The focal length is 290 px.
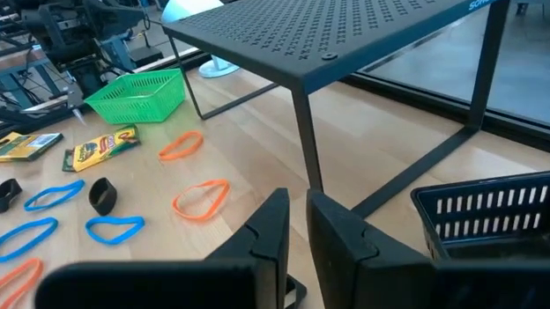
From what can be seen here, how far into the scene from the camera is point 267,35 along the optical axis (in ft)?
0.779

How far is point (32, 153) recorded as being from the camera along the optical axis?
0.478 m

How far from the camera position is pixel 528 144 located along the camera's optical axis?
0.952ft

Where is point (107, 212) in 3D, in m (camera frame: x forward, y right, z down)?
(0.335, -0.197, 0.068)

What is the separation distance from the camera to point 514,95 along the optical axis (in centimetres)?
172.3

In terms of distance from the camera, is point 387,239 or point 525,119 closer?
point 387,239

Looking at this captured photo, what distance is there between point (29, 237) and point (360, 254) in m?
0.411

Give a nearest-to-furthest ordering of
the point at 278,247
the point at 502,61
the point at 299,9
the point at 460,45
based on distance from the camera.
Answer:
the point at 278,247
the point at 299,9
the point at 502,61
the point at 460,45

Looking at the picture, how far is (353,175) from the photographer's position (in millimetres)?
307

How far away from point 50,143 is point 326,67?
1.803 feet

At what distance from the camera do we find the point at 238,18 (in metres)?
0.319

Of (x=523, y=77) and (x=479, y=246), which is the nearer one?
(x=479, y=246)

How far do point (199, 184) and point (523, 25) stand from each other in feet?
10.888

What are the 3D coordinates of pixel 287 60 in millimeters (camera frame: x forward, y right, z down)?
(182, 8, -60)

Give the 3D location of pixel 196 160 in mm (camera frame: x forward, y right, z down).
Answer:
(387, -107, 8)

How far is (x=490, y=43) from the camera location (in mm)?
266

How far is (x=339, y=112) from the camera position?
0.412 m

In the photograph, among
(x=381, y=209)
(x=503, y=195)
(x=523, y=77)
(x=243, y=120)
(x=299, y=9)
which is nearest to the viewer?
(x=503, y=195)

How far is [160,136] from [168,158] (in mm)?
77

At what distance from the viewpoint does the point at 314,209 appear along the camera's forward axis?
9.3cm

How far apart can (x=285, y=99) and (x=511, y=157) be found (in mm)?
307

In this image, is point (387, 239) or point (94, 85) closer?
point (387, 239)

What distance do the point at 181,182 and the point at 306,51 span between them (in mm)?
239
